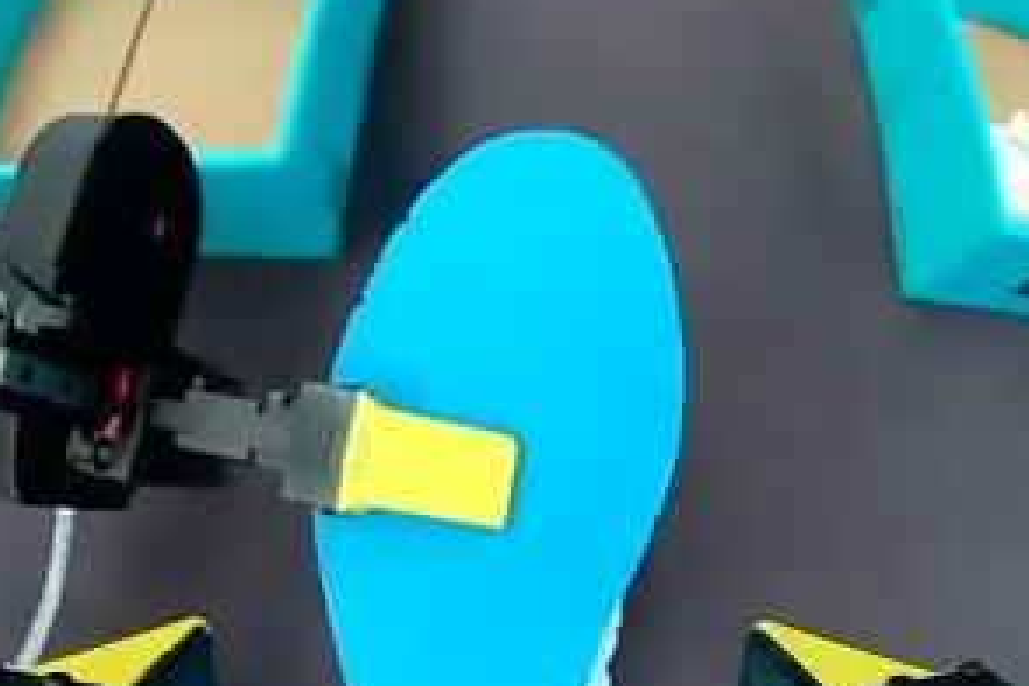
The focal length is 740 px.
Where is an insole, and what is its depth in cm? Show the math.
Pixel: (519, 309)
Edges: (318, 533), (634, 570)
Span in pixels = √((634 - 318)² + (570 - 533)²) = 318 px
Real span ≈ 7.7 cm
Distance from the camera = focal length × real span / span in pixels = 740 × 7.7 / 318 = 17.9 cm
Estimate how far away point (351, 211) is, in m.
0.51
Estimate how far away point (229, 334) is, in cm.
49.0
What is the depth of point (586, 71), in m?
0.53
